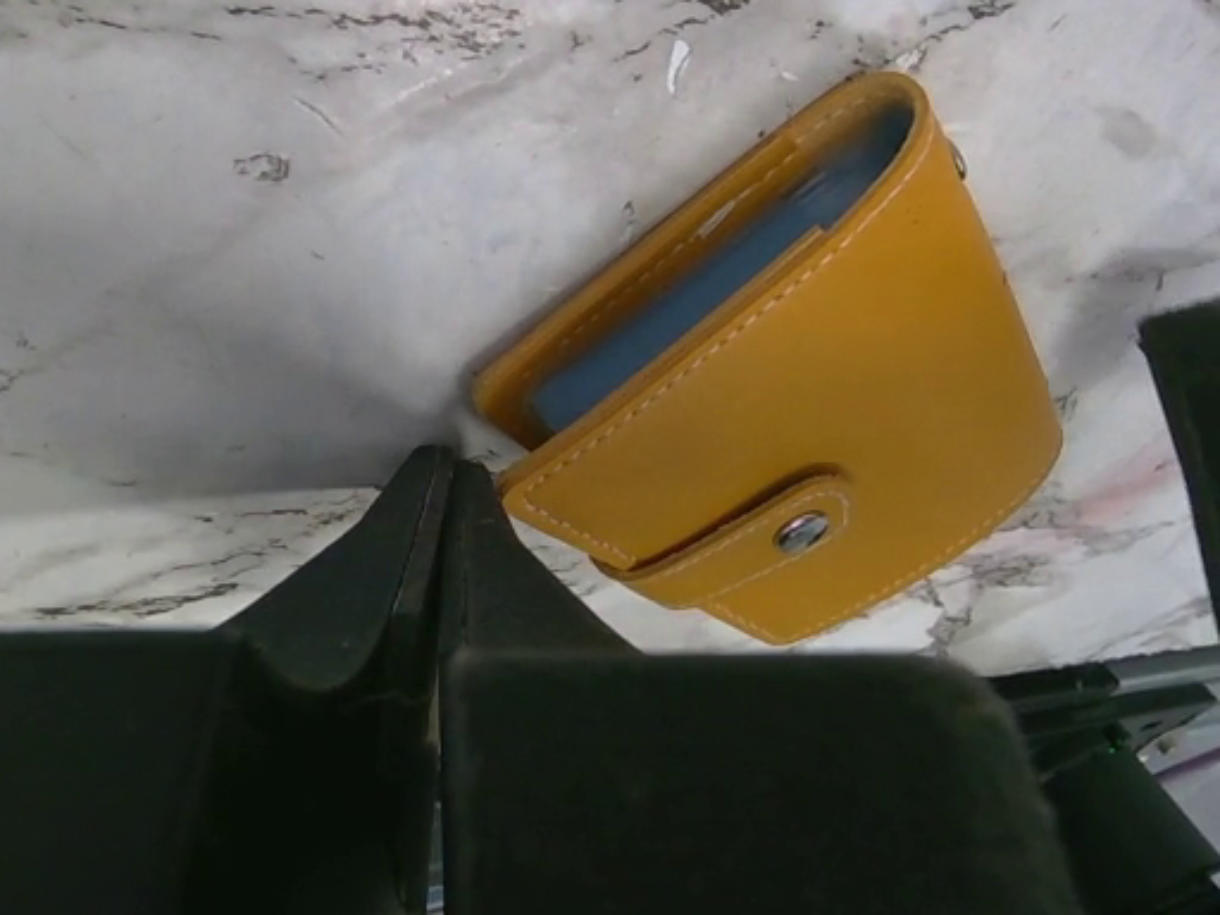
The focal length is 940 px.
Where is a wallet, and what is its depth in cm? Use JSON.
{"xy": [792, 401], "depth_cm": 13.5}
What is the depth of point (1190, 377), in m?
0.154
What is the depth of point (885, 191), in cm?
11.5
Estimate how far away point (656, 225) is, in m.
0.131
